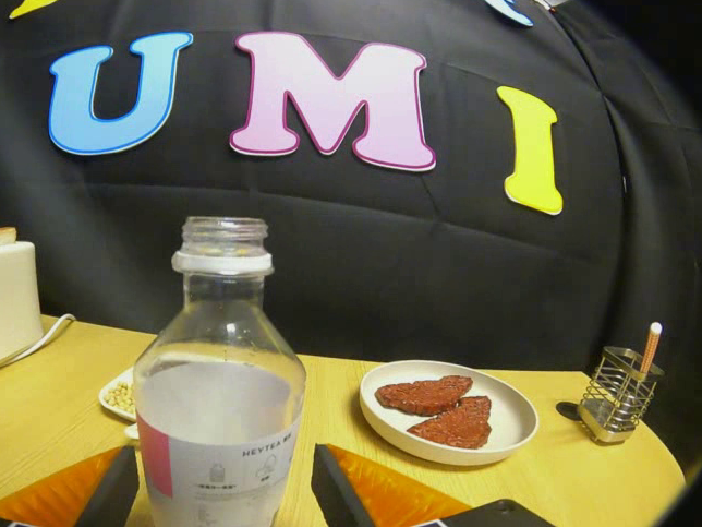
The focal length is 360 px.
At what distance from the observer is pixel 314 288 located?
22.44 inches

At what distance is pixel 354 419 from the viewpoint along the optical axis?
0.321 meters

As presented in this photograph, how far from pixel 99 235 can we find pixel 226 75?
0.399 meters

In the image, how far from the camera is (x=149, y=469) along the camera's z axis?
88 mm

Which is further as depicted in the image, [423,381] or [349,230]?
[349,230]

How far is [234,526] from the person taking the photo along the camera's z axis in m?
0.092

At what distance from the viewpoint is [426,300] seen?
1.968 ft

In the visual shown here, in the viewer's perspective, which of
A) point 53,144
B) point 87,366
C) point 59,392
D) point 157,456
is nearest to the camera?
point 157,456

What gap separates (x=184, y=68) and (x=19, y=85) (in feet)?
1.387

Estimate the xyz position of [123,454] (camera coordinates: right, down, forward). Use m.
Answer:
(-0.083, 0.086, 0.099)

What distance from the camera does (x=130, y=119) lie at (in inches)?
19.68

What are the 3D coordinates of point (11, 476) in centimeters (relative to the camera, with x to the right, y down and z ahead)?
(-21.2, 16.3, 11.2)

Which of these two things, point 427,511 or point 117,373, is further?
point 117,373

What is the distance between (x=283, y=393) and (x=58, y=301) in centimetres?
65.5

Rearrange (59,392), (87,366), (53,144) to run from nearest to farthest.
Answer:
(59,392), (87,366), (53,144)

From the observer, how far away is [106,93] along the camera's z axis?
48.7cm

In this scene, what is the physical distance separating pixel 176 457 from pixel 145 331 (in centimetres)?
54.3

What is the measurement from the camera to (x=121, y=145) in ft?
1.644

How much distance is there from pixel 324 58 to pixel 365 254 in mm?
408

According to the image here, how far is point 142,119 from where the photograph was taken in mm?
504

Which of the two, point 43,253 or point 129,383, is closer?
point 129,383

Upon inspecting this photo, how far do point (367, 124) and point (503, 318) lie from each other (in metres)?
0.448

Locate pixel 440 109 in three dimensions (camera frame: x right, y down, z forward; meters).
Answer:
(0.185, -0.315, 0.584)
